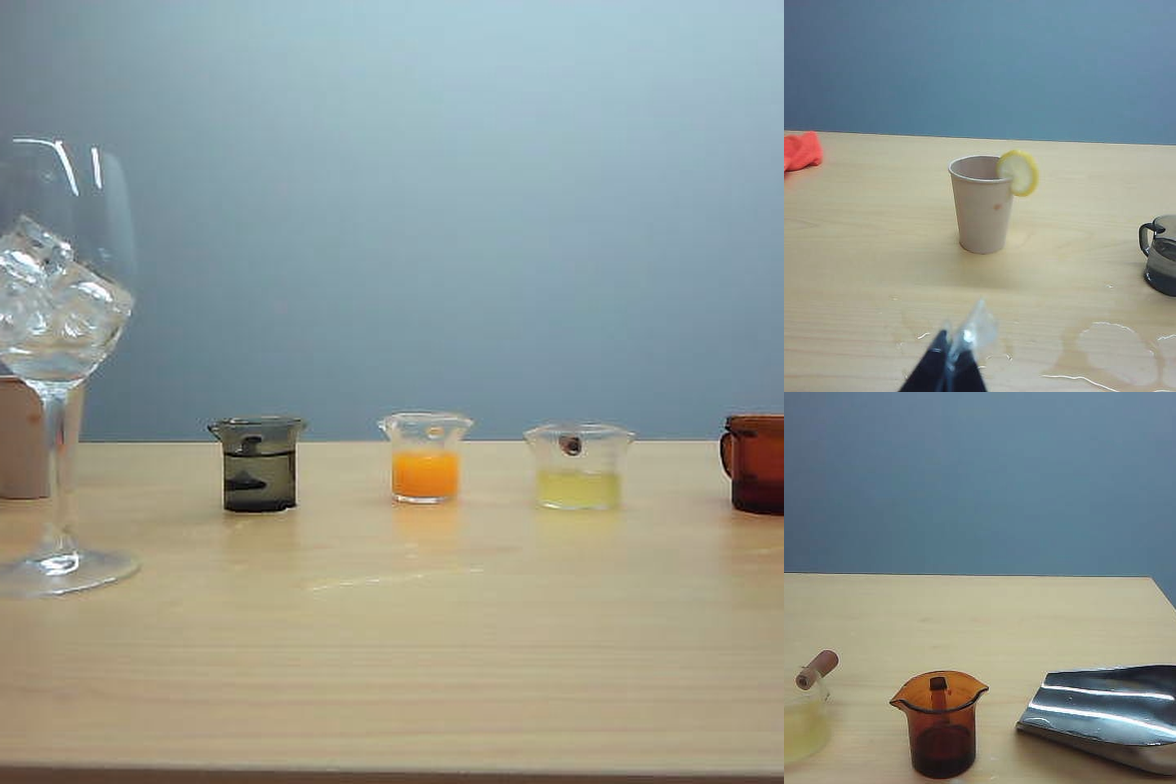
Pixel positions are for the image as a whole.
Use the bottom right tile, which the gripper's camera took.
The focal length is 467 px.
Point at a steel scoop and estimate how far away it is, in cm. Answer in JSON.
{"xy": [1131, 715], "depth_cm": 38.5}
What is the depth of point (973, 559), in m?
1.82
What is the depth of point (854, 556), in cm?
179.3
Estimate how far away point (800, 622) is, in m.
0.60
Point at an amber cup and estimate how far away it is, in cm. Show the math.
Pixel: (940, 725)
Opposite edges: (924, 776), (943, 670)
Span in pixels = √((943 − 924)² + (776 − 670)²) = 108 px
Physical span ≈ 7.9 cm
Depth = focal length × physical span ÷ span in pixels = 467 × 7.9 ÷ 108 = 34.2 cm
